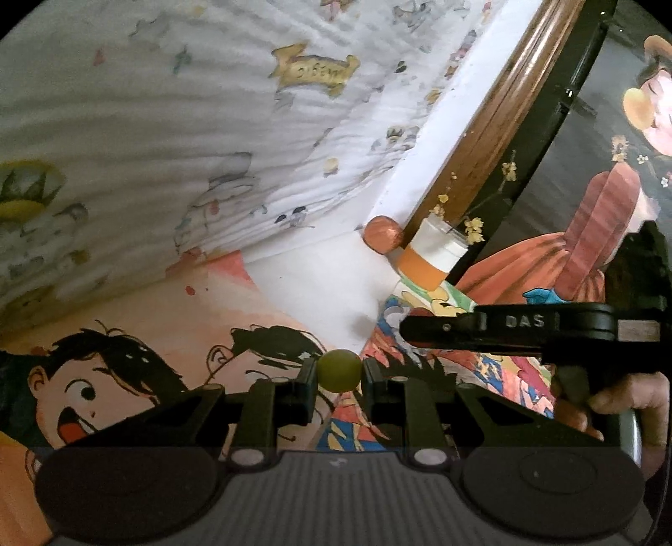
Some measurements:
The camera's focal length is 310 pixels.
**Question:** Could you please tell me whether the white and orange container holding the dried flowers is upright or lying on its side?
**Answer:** Upright, slightly tilted in view

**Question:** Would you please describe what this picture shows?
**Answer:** A black two-jaw gripper holds a small round green object above a surface covered in colourful cartoon illustrations, with a patterned white cloth, a small container of dried flowers and a hand on a black device nearby.

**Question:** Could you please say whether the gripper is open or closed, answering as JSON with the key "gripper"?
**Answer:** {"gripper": "closed around a small object"}

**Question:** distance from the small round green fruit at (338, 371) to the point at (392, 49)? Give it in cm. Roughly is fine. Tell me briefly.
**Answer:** Roughly 21cm in a straight line.

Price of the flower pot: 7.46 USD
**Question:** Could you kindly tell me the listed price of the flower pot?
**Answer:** 7.46 USD

